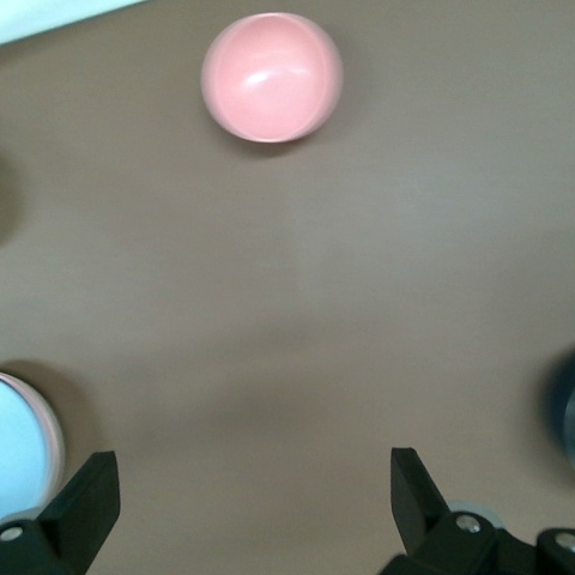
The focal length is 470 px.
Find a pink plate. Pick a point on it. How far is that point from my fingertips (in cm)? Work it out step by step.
Where the fingertips would meet: at (255, 458), depth ≈ 16.4 cm
Pink plate: at (273, 66), depth ≈ 52.0 cm
Ahead = object depth − fingertip depth = 52.0 − 16.4 = 35.6 cm
Right of the fingertips ≈ -0.3 cm
Down from the fingertips ≈ -31.1 cm
Total distance = √(ahead² + right² + down²) = √(35.6² + (-0.3)² + (-31.1)²) = 47.3 cm
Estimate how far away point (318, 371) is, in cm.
54.8
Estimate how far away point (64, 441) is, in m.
0.588
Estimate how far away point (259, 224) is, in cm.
54.5
